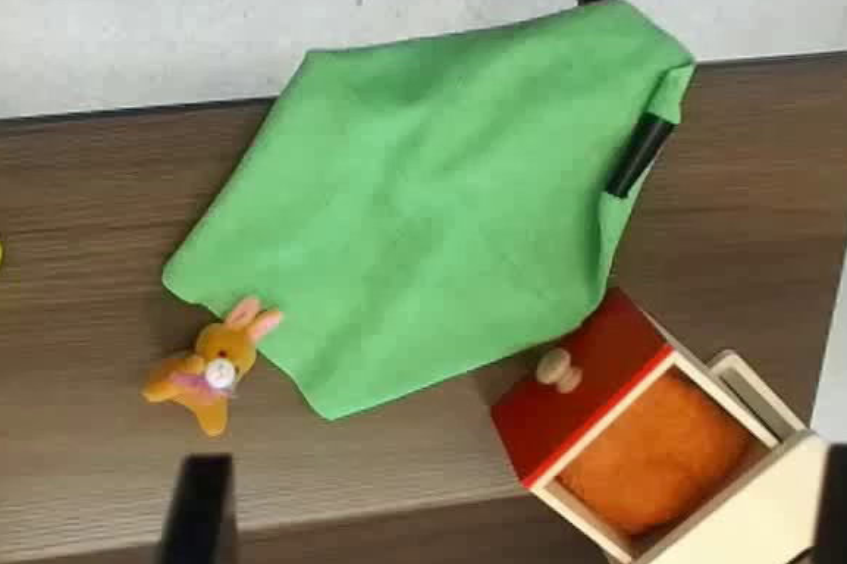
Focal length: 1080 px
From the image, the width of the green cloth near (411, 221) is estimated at 8 inches.
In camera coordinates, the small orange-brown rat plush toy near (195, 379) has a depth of 25 inches.
